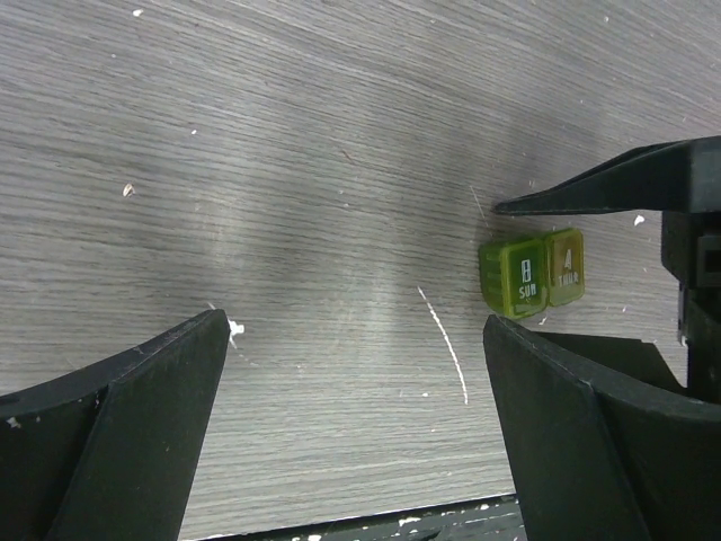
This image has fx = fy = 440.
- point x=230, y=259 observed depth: 0.19 metres
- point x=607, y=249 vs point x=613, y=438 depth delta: 0.22 metres
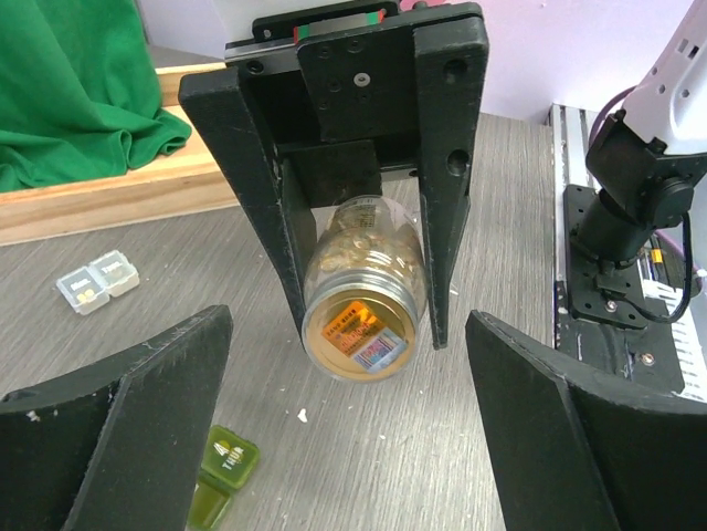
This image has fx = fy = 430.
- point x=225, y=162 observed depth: 0.16 metres
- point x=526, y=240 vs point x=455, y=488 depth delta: 0.17 metres
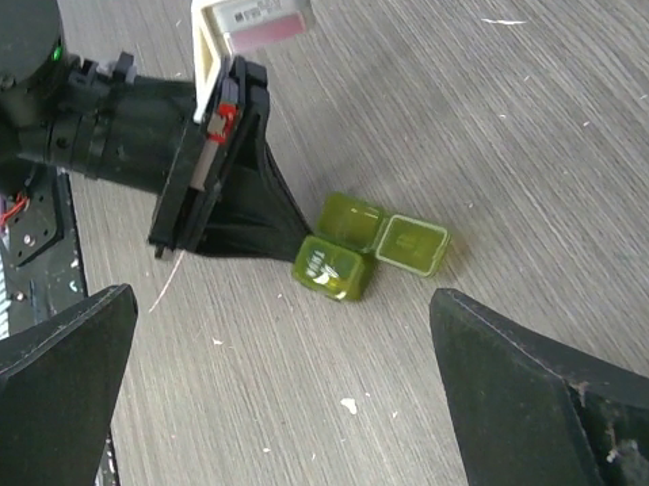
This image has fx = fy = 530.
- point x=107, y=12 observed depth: 0.54 metres
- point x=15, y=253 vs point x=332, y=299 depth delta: 0.17 metres
